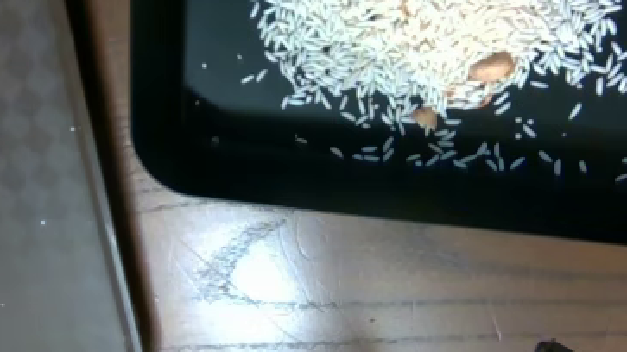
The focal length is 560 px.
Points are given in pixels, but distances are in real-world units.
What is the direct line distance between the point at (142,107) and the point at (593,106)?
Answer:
Approximately 17.8 cm.
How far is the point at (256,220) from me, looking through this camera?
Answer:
Approximately 26.2 cm.
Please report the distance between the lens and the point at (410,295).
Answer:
Approximately 27.2 cm.
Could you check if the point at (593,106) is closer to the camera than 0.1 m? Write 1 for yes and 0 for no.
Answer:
0
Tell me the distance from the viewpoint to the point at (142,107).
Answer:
Approximately 21.1 cm.
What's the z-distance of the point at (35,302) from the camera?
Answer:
Approximately 27.7 cm.
